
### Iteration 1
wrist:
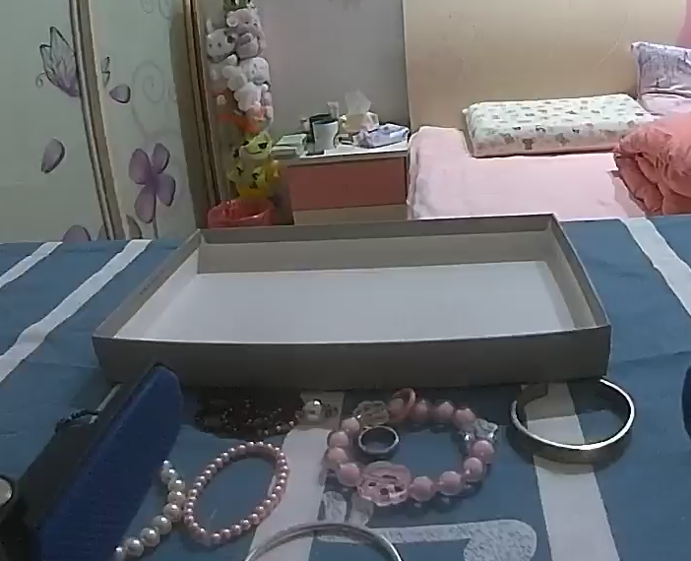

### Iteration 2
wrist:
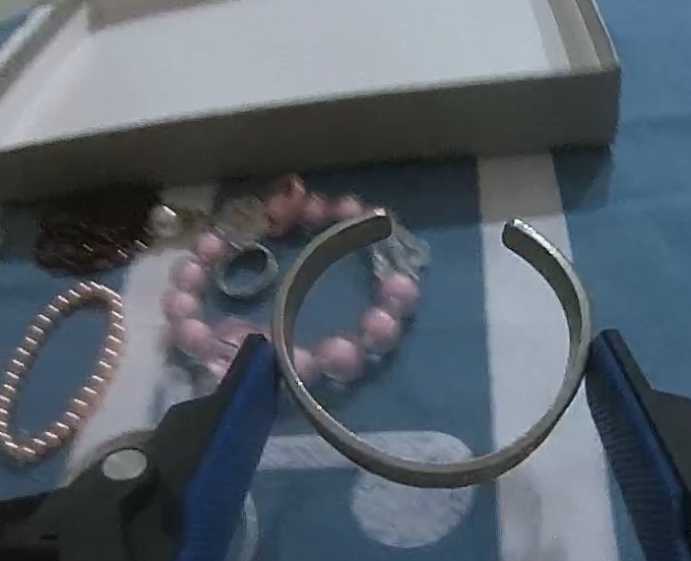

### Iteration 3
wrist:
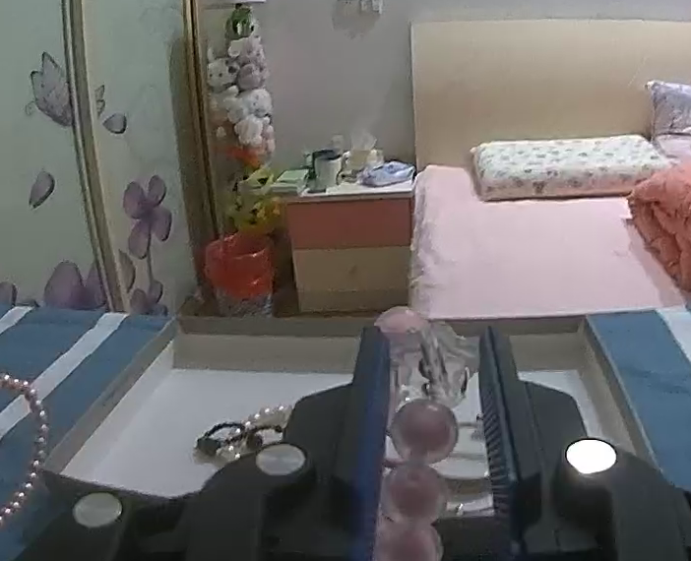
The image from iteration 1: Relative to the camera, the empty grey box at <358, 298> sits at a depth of 46.7 cm.

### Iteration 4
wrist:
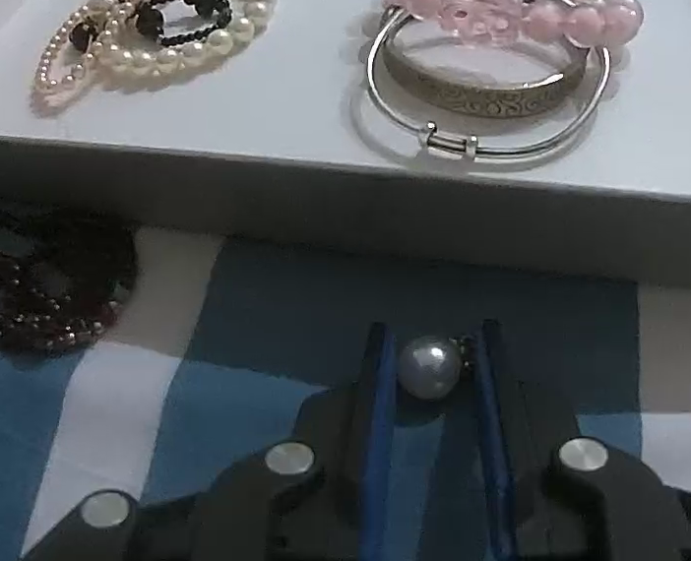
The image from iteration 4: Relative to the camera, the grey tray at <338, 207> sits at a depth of 12.7 cm.
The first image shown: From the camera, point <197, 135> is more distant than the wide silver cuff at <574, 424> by 212.1 cm.
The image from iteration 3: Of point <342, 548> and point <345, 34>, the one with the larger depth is point <345, 34>.
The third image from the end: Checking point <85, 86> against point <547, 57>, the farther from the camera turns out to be point <85, 86>.
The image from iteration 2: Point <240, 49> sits 31.1 cm from the camera.
